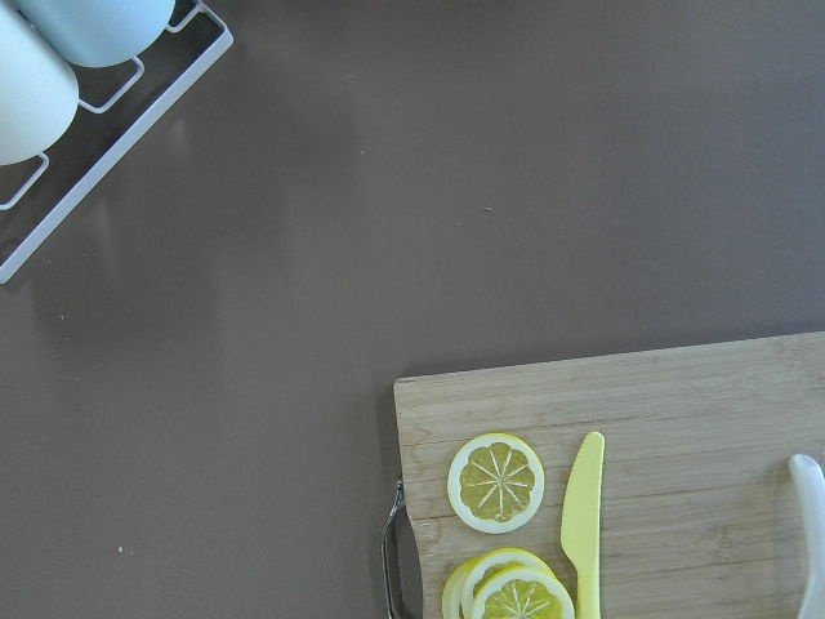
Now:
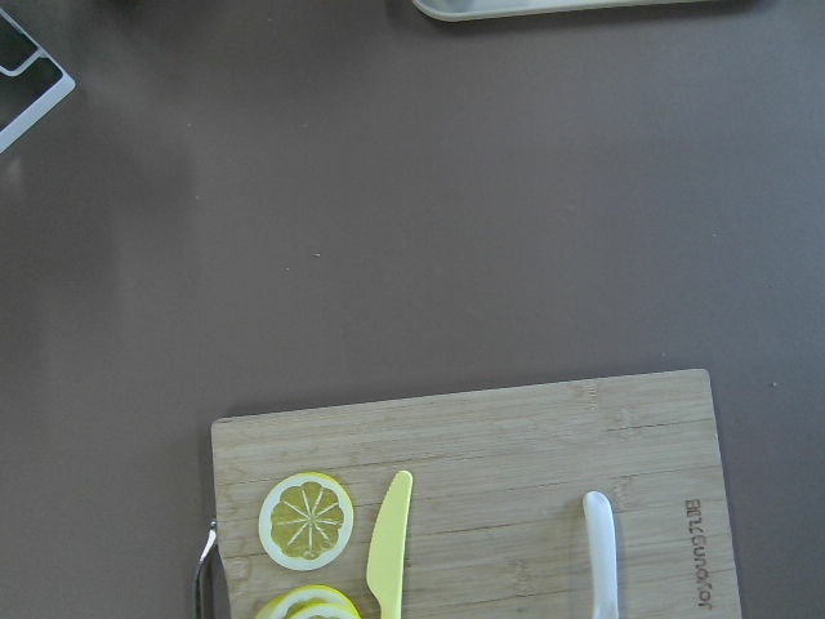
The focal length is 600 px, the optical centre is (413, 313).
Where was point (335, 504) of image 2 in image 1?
[525, 466]
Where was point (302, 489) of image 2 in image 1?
[490, 450]
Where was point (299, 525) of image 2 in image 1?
[489, 487]
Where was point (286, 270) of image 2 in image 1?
[458, 225]
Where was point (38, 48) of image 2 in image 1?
[197, 3]
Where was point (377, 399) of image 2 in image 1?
[557, 358]
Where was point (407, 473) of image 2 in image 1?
[599, 435]
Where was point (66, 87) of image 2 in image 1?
[225, 42]
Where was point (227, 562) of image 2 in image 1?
[416, 524]
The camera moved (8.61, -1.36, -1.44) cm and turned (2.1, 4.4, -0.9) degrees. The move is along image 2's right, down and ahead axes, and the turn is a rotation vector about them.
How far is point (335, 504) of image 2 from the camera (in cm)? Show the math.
Match in image 1: (525, 466)
Lens distortion: small
Without the rotation = (525, 466) rotated by (-2.1, -4.4, 0.9) degrees = (476, 489)
Disparity in x = 476 - 335 = 141 px
Pixels from centre = 476 - 413 = 63 px
Depth = (focal length * move right - pixels from centre * move ahead) / disparity = (600 * 8.61 - 63 * (-1.44)) / 141 = (5166 - (-90.72)) / 141 = 5256.72 / 141 = 37.3 cm
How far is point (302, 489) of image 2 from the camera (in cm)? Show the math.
Match in image 1: (490, 450)
Lens distortion: small
Without the rotation = (490, 450) rotated by (-2.1, -4.4, 0.9) degrees = (442, 473)
Disparity in x = 442 - 302 = 140 px
Pixels from centre = 442 - 413 = 29 px
Depth = (focal length * move right - pixels from centre * move ahead) / disparity = (600 * 8.61 - 29 * (-1.44)) / 140 = (5166 - (-41.76)) / 140 = 5207.76 / 140 = 37.2 cm
